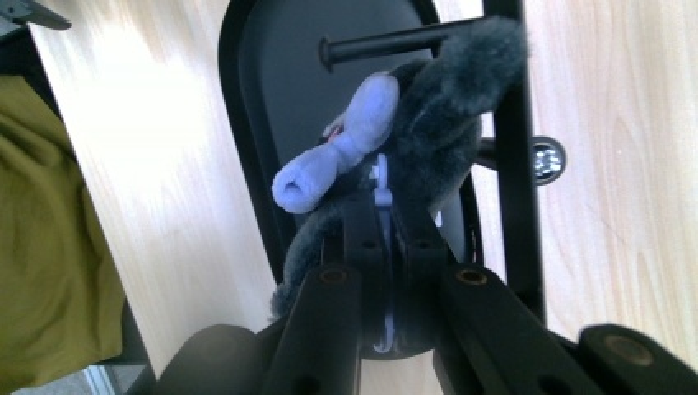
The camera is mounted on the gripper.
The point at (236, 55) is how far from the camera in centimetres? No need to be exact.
approximately 27 centimetres
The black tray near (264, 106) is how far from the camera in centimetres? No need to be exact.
approximately 27 centimetres
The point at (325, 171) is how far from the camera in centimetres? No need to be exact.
approximately 10 centimetres
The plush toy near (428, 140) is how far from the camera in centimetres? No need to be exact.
approximately 10 centimetres
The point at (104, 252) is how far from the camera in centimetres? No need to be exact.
approximately 38 centimetres
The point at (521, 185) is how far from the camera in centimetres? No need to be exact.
approximately 8 centimetres
